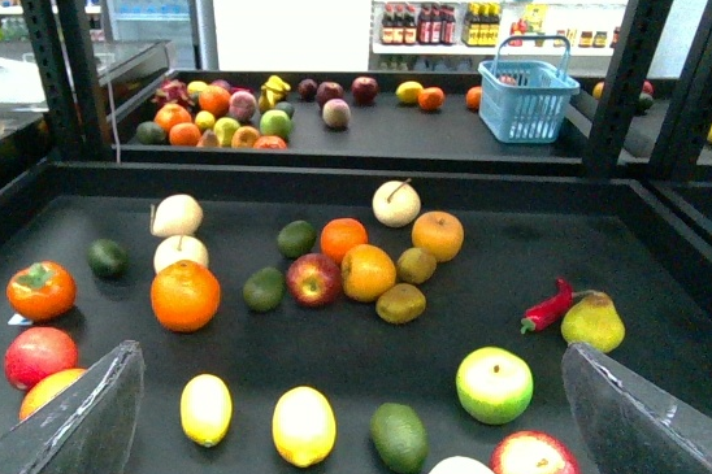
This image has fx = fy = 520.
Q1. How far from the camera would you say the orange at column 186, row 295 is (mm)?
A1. roughly 689 mm

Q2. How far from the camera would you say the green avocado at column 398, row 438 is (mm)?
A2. roughly 527 mm

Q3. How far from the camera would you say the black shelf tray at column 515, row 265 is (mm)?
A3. roughly 879 mm

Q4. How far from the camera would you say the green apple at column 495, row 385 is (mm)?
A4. roughly 569 mm

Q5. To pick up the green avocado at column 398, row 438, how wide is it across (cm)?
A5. roughly 6.0 cm

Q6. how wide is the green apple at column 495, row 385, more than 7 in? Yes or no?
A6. no

